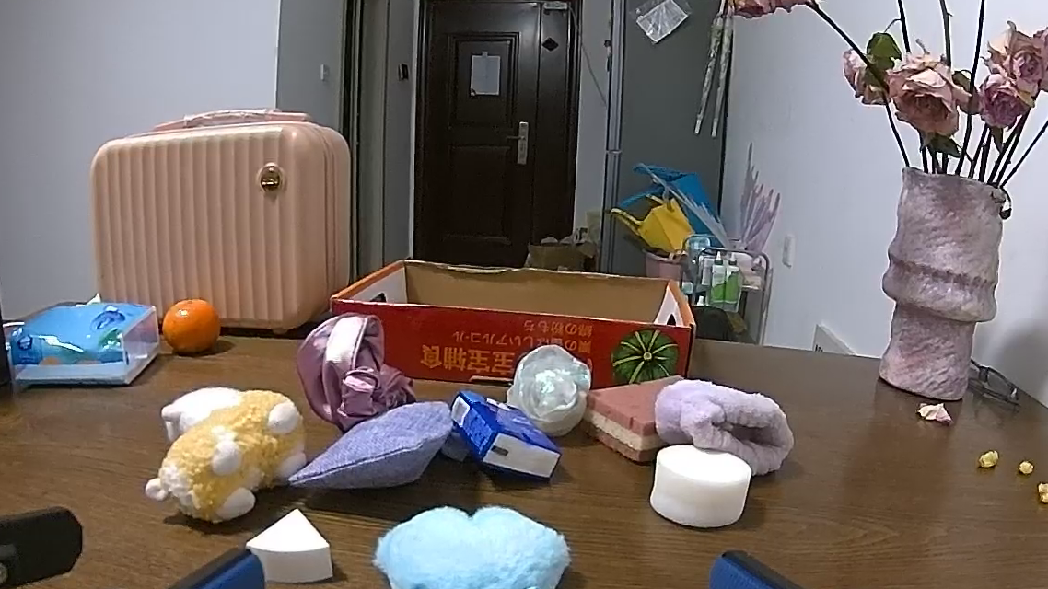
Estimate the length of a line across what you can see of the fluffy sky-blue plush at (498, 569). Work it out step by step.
Physical size: about 8.9 cm
Opposite edges: (379, 569), (566, 569)
Size in pixels = 566 - 379 = 187 px
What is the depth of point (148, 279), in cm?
73.1
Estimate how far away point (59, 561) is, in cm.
15.8
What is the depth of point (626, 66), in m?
2.88
